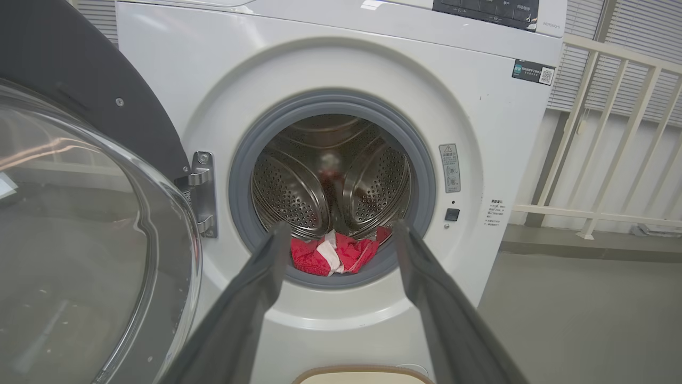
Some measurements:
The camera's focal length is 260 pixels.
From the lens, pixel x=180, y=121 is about 0.35 m away.
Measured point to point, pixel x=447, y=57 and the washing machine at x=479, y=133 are 0.12 m apart.
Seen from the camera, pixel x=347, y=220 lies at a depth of 0.82 m.
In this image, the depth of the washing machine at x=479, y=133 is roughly 0.39 m.
